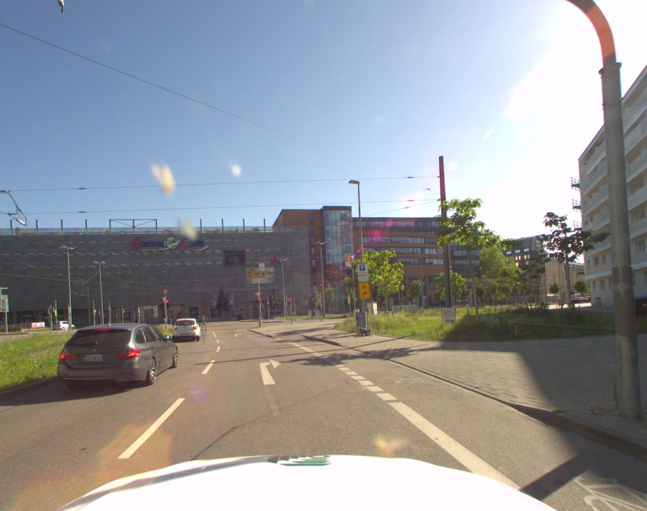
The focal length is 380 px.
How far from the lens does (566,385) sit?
22.0 feet

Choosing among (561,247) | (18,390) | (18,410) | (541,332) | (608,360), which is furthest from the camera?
(561,247)

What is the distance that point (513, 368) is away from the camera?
8.55 metres

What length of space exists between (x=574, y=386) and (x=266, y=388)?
214 inches

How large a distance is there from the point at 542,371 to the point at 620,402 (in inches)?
124

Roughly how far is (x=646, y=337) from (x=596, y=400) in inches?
395

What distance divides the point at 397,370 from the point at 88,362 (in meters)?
6.96

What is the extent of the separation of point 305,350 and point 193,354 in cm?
447

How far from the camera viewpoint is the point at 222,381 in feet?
27.2

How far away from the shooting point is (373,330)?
73.1 feet

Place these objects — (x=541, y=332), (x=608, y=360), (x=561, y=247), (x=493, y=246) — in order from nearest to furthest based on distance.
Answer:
(x=608, y=360) < (x=541, y=332) < (x=493, y=246) < (x=561, y=247)

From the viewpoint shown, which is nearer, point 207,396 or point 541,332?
point 207,396

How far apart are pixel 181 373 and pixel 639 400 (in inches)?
359

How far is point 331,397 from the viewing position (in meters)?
6.46

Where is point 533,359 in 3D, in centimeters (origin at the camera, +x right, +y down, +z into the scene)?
(496, 249, 934)

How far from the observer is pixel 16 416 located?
548 centimetres

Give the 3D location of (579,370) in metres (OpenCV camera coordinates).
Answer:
(4.98, 2.26, 7.73)

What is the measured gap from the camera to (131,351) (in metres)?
7.17

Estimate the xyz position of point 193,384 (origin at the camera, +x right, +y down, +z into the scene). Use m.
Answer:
(-2.91, 2.82, 8.01)

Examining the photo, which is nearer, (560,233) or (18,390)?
(18,390)

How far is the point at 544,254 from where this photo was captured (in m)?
31.2

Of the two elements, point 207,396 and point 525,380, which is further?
point 525,380

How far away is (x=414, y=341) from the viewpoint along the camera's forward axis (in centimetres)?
1569
